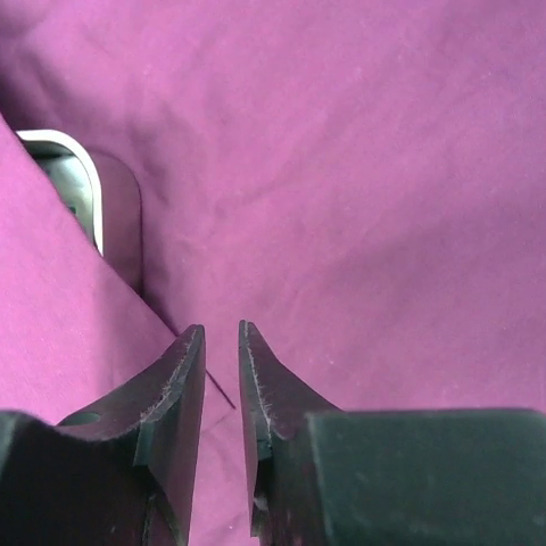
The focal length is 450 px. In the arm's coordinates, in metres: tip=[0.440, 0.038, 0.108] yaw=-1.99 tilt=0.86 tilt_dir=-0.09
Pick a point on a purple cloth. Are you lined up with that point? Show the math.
Purple cloth: at (366, 175)
Where the gripper would land if lowered vertically: (281, 303)
Offset right in the picture ~ 0.039 m
Offset up in the picture ~ 0.059 m
Picture right, in the arm's axes = (cos(yaw), sin(yaw)) = (cos(-1.99), sin(-1.99)) = (-0.407, -0.913)
Picture up, in the arm's axes = (-sin(yaw), cos(yaw)) = (0.913, -0.407)
Move = offset right * picture right + offset up * picture up = 0.039 * (-0.407, -0.913) + 0.059 * (0.913, -0.407) = (0.038, -0.060) m
Target = tip + move = (0.440, 0.038) + (0.038, -0.060) = (0.478, -0.022) m
Length of the move = sqrt(0.038**2 + (-0.060)**2) = 0.071 m
Lined up (within 0.02 m)? 0.071 >= 0.02, so no
